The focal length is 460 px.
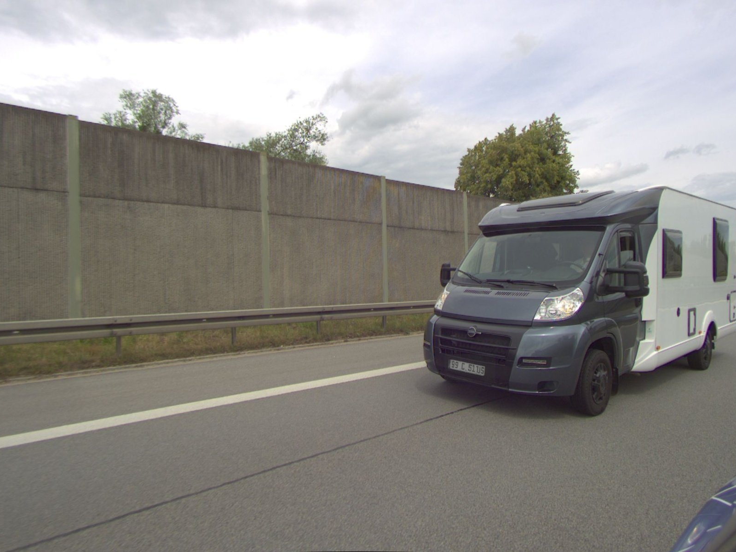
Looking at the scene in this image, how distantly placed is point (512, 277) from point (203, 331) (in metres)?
6.54

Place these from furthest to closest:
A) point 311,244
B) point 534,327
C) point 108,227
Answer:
1. point 311,244
2. point 108,227
3. point 534,327

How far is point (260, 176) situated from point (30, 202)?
467 cm

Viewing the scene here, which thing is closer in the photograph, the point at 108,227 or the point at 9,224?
the point at 9,224

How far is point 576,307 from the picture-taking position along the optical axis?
198 inches

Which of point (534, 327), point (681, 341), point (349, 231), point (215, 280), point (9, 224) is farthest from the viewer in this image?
point (349, 231)

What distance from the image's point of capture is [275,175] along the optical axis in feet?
37.0

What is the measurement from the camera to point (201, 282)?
32.8 feet

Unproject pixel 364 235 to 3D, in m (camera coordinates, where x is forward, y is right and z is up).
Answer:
(13.13, -0.13, 1.11)

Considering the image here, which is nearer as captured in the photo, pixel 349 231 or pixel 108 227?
pixel 108 227

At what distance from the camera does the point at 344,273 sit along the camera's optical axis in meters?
12.7

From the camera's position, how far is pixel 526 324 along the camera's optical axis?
16.3 ft

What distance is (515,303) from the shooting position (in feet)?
17.1

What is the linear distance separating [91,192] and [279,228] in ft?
13.6

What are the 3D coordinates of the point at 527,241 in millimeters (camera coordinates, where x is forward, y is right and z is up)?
(7235, 2502, 530)

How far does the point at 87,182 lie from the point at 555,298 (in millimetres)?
8453

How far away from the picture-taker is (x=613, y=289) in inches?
196

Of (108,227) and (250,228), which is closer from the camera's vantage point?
(108,227)

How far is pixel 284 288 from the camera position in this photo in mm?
11394

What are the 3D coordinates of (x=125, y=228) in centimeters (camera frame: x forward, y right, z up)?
(899, -484, 91)

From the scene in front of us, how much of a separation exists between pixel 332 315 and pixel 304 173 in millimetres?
4044

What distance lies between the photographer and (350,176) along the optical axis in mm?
12860

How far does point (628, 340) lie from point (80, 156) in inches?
373
